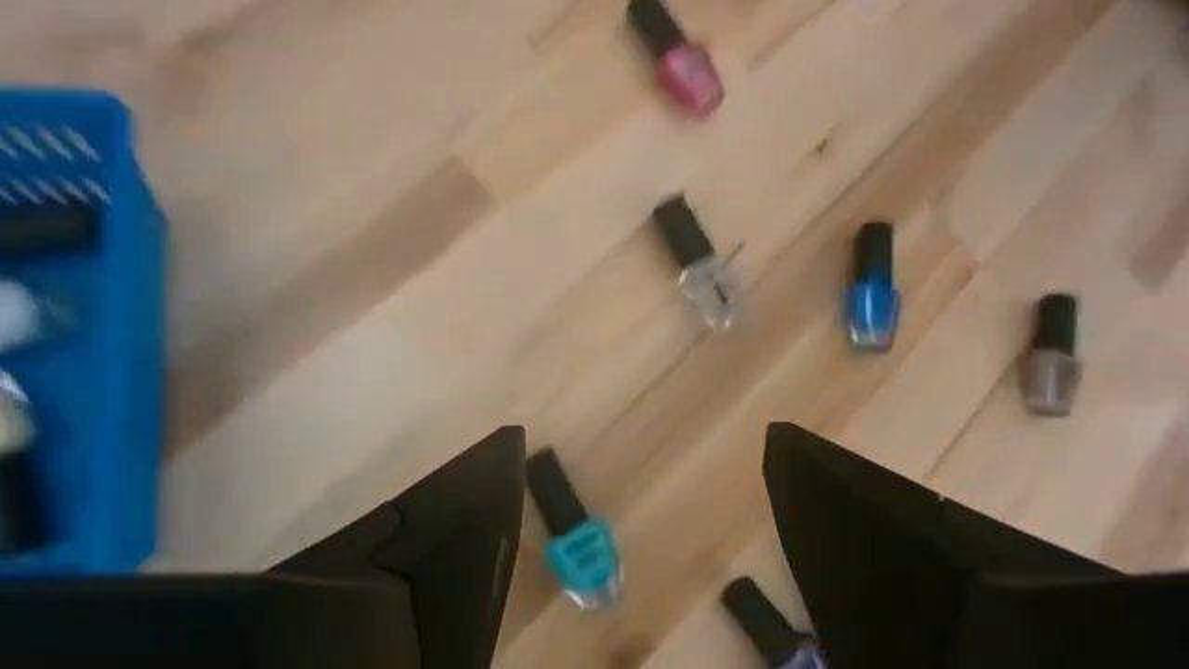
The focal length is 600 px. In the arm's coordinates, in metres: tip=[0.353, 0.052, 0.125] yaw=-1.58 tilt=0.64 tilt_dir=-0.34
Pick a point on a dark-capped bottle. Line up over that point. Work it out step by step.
Dark-capped bottle: pixel (771, 625)
Going straight down, the gripper lands at: (546, 471)
Offset right in the image ≈ 0.092 m
Offset up in the image ≈ -0.059 m
Image right, in the arm's axes = (cos(yaw), sin(yaw)) = (cos(-1.58), sin(-1.58)) = (-0.009, -1.000)
Image up, in the arm's axes = (-sin(yaw), cos(yaw)) = (1.000, -0.009)
Move = offset right · image right + offset up · image up = 0.092 · (-0.009, -1.000) + (-0.059) · (1.000, -0.009) = (-0.060, -0.091) m
Target = tip + move = (0.353, 0.052) + (-0.060, -0.091) = (0.293, -0.039) m
Length of the move = √((-0.060)² + (-0.091)²) = 0.109 m
Lined up already (within 0.02 m)? 0.109 ≥ 0.02, so no
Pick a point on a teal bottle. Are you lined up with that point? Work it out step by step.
Teal bottle: pixel (578, 545)
Going straight down, the gripper lands at: (546, 471)
Offset right in the image ≈ 0.012 m
Offset up in the image ≈ -0.027 m
Image right, in the arm's axes = (cos(yaw), sin(yaw)) = (cos(-1.58), sin(-1.58)) = (-0.009, -1.000)
Image up, in the arm's axes = (-sin(yaw), cos(yaw)) = (1.000, -0.009)
Move = offset right · image right + offset up · image up = 0.012 · (-0.009, -1.000) + (-0.027) · (1.000, -0.009) = (-0.027, -0.012) m
Target = tip + move = (0.353, 0.052) + (-0.027, -0.012) = (0.326, 0.040) m
Length of the move = √((-0.027)² + (-0.012)²) = 0.030 m
Lined up (within 0.02 m)? 0.030 ≥ 0.02, so no
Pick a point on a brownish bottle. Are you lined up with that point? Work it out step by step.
Brownish bottle: pixel (1052, 357)
Going straight down, the gripper lands at: (546, 471)
Offset right in the image ≈ 0.249 m
Offset up in the image ≈ 0.055 m
Image right, in the arm's axes = (cos(yaw), sin(yaw)) = (cos(-1.58), sin(-1.58)) = (-0.009, -1.000)
Image up, in the arm's axes = (-sin(yaw), cos(yaw)) = (1.000, -0.009)
Move = offset right · image right + offset up · image up = 0.249 · (-0.009, -1.000) + 0.055 · (1.000, -0.009) = (0.053, -0.249) m
Target = tip + move = (0.353, 0.052) + (0.053, -0.249) = (0.406, -0.197) m
Length of the move = √(0.053² + (-0.249)²) = 0.255 m
Lined up (within 0.02 m)? 0.255 ≥ 0.02, so no
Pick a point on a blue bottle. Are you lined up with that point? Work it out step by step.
Blue bottle: pixel (870, 288)
Going straight down, the gripper lands at: (546, 471)
Offset right in the image ≈ 0.145 m
Offset up in the image ≈ 0.081 m
Image right, in the arm's axes = (cos(yaw), sin(yaw)) = (cos(-1.58), sin(-1.58)) = (-0.009, -1.000)
Image up, in the arm's axes = (-sin(yaw), cos(yaw)) = (1.000, -0.009)
Move = offset right · image right + offset up · image up = 0.145 · (-0.009, -1.000) + 0.081 · (1.000, -0.009) = (0.080, -0.146) m
Target = tip + move = (0.353, 0.052) + (0.080, -0.146) = (0.433, -0.094) m
Length of the move = √(0.080² + (-0.146)²) = 0.166 m
Lined up (within 0.02 m)? 0.166 ≥ 0.02, so no
